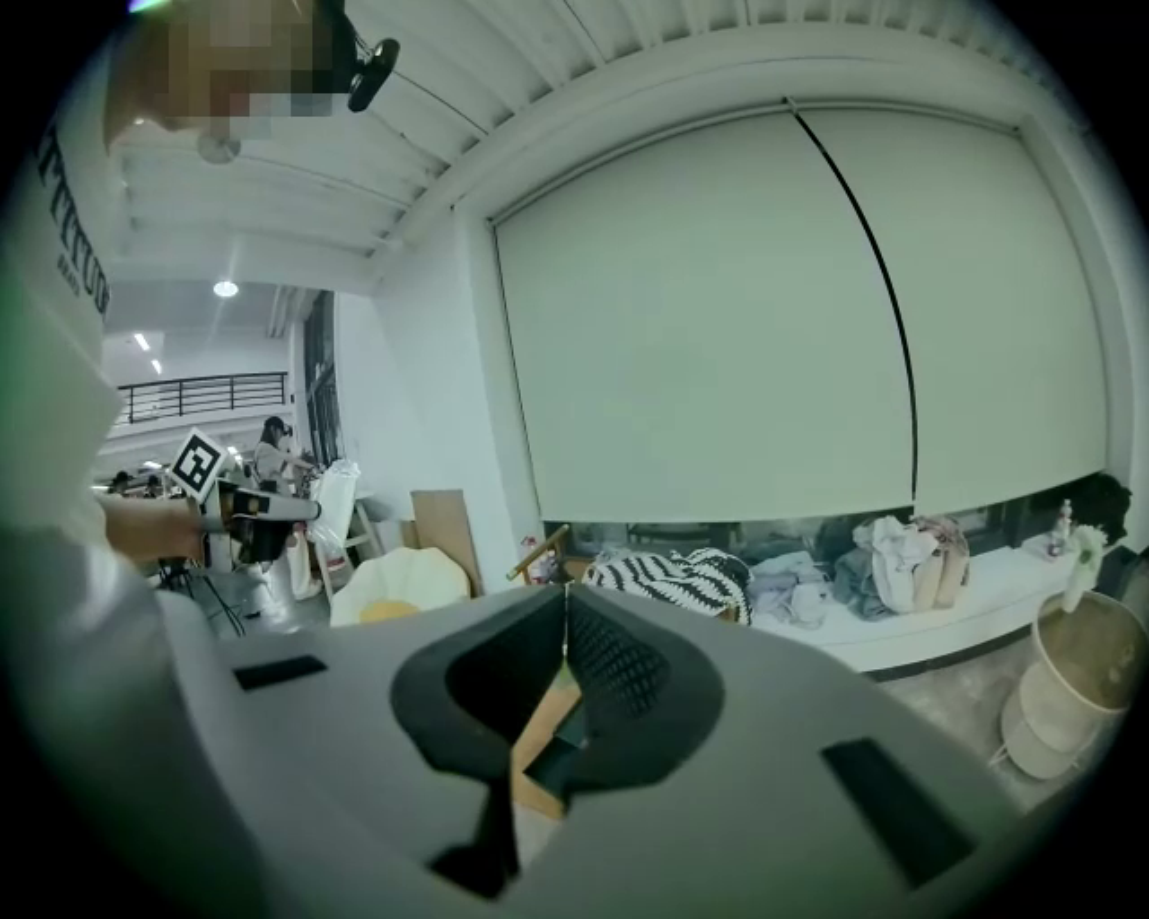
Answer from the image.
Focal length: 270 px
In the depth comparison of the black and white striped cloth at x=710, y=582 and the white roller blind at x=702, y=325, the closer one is the black and white striped cloth.
